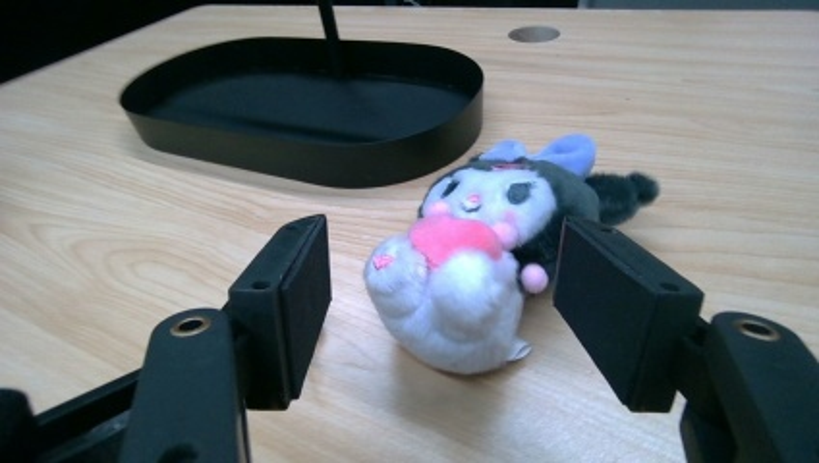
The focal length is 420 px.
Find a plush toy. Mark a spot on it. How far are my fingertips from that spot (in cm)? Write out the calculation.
Where the fingertips would meet: pixel (442, 255), depth ~ 11.2 cm
Plush toy: pixel (452, 271), depth ~ 12.9 cm
Forward = object depth - fingertip depth = 12.9 - 11.2 = 1.7 cm
Right of the fingertips ~ 0.5 cm
Down from the fingertips ~ 0.6 cm
Distance = sqrt(forward**2 + right**2 + down**2) = sqrt(1.7**2 + 0.5**2 + 0.6**2) = 1.9 cm
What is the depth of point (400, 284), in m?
0.135
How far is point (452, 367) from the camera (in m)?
0.143
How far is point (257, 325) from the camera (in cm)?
7.0
